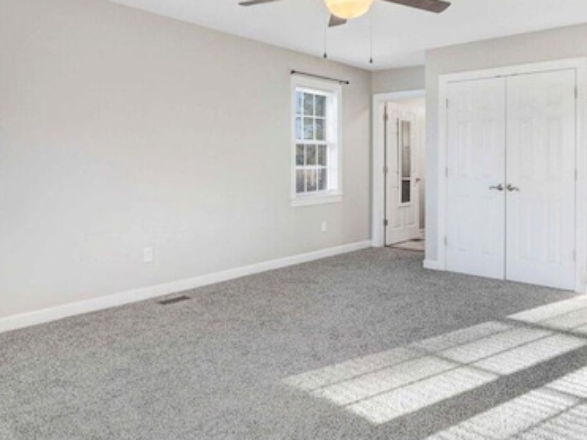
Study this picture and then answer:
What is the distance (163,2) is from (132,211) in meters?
1.79

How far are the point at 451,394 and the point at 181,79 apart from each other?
358 cm

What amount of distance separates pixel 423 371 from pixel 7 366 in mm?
2444

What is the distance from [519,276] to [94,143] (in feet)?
13.8

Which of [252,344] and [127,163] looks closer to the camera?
[252,344]

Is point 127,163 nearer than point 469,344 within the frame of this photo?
No

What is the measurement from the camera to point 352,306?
431 centimetres

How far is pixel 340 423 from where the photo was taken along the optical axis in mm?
2381

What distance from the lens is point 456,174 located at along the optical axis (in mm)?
5494

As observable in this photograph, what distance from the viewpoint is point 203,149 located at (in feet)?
16.4

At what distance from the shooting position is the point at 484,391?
8.79 ft

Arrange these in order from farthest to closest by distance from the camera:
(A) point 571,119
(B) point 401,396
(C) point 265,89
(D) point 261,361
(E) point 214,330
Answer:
(C) point 265,89 > (A) point 571,119 > (E) point 214,330 > (D) point 261,361 > (B) point 401,396

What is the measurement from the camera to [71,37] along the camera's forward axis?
3.95m

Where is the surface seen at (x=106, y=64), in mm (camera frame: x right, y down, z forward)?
(-1542, -1296, 4180)

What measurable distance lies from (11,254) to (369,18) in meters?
3.49

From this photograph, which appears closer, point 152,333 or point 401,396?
point 401,396

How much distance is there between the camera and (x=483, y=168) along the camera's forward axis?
17.3 ft

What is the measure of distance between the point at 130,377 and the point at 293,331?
1186 millimetres

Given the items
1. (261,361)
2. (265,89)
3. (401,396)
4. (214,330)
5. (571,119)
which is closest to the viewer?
(401,396)

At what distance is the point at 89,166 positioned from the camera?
415cm

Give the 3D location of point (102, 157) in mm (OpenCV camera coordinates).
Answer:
(-1575, -522, 4213)

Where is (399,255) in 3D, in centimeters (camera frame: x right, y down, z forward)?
(138, 45, 656)

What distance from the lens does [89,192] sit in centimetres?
417
